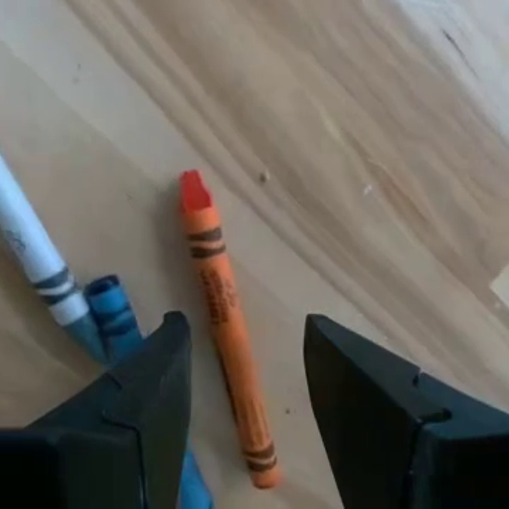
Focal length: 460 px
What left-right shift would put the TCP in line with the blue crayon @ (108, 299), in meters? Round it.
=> 0.04 meters left
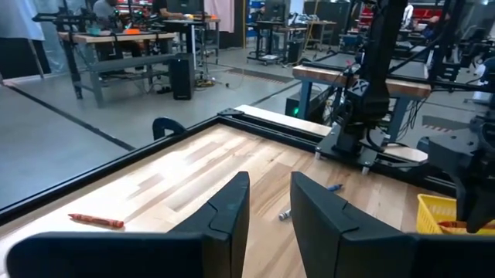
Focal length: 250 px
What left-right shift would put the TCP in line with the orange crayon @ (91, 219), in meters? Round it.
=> 0.25 meters left
